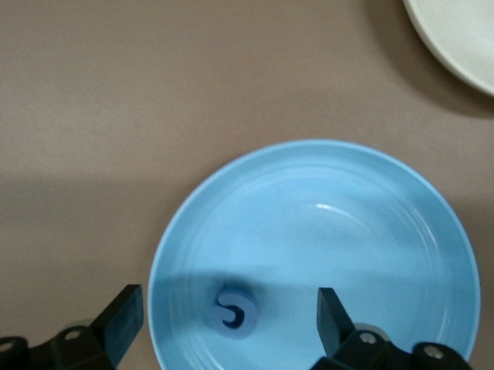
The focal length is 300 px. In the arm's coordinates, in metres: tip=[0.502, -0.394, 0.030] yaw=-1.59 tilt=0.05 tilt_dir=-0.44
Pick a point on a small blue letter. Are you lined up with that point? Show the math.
Small blue letter: at (235, 311)
Spot straight below the gripper: (232, 281)
Offset right in the picture ≈ 0.001 m
Offset up in the picture ≈ -0.019 m
Picture right, in the arm's axes = (cos(yaw), sin(yaw)) = (cos(-1.59), sin(-1.59)) = (-0.019, -1.000)
Picture up, in the arm's axes = (-sin(yaw), cos(yaw)) = (1.000, -0.019)
Move = offset right * picture right + offset up * picture up = 0.001 * (-0.019, -1.000) + (-0.019) * (1.000, -0.019) = (-0.019, -0.001) m
Target = tip + move = (0.502, -0.394) + (-0.019, -0.001) = (0.483, -0.395) m
Length of the move = sqrt((-0.019)^2 + (-0.001)^2) = 0.019 m
Lined up (within 0.02 m)? 0.019 < 0.02, so yes
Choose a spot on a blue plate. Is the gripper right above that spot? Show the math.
Blue plate: at (370, 232)
Spot straight below the gripper: (232, 281)
Offset right in the picture ≈ 0.089 m
Offset up in the picture ≈ 0.031 m
Picture right, in the arm's axes = (cos(yaw), sin(yaw)) = (cos(-1.59), sin(-1.59)) = (-0.019, -1.000)
Picture up, in the arm's axes = (-sin(yaw), cos(yaw)) = (1.000, -0.019)
Move = offset right * picture right + offset up * picture up = 0.089 * (-0.019, -1.000) + 0.031 * (1.000, -0.019) = (0.029, -0.090) m
Target = tip + move = (0.502, -0.394) + (0.029, -0.090) = (0.531, -0.484) m
Length of the move = sqrt(0.029^2 + (-0.090)^2) = 0.095 m
Lined up (within 0.02 m)? 0.095 >= 0.02, so no
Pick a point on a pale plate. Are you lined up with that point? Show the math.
Pale plate: at (463, 39)
Spot straight below the gripper: (232, 281)
Offset right in the picture ≈ 0.147 m
Offset up in the picture ≈ 0.153 m
Picture right, in the arm's axes = (cos(yaw), sin(yaw)) = (cos(-1.59), sin(-1.59)) = (-0.019, -1.000)
Picture up, in the arm's axes = (-sin(yaw), cos(yaw)) = (1.000, -0.019)
Move = offset right * picture right + offset up * picture up = 0.147 * (-0.019, -1.000) + 0.153 * (1.000, -0.019) = (0.150, -0.150) m
Target = tip + move = (0.502, -0.394) + (0.150, -0.150) = (0.652, -0.544) m
Length of the move = sqrt(0.150^2 + (-0.150)^2) = 0.212 m
Lined up (within 0.02 m)? 0.212 >= 0.02, so no
